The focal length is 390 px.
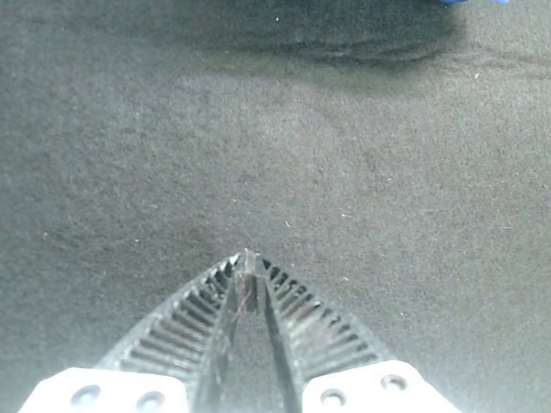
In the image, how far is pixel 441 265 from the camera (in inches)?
6.91

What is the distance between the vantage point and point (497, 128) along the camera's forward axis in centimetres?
20.0

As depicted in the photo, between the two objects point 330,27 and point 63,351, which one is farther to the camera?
point 330,27

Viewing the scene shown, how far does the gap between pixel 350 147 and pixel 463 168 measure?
0.059 metres

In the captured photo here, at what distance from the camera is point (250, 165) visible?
163 millimetres

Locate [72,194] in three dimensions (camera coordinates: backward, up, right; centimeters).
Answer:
(-14.4, 0.2, -7.3)

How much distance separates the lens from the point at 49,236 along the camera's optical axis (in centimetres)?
13.9

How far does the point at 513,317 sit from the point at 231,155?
14.7 cm

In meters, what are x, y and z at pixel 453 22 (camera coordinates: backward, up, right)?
(-0.207, 0.094, 0.096)

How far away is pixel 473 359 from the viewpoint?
0.557ft

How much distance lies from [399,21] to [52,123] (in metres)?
0.167

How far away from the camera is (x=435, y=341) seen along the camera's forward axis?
0.549 feet

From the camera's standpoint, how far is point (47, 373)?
13.1cm

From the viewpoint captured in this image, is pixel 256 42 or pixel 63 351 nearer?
pixel 63 351

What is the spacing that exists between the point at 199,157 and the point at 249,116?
28mm

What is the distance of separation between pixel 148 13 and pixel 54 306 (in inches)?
4.79

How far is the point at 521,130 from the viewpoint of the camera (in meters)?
0.203

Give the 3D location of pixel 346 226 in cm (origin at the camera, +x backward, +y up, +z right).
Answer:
(-16.8, -1.1, 3.2)

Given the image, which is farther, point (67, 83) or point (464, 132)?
point (464, 132)

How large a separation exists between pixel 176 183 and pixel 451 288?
12.8cm

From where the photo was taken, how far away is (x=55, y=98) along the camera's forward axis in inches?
5.88
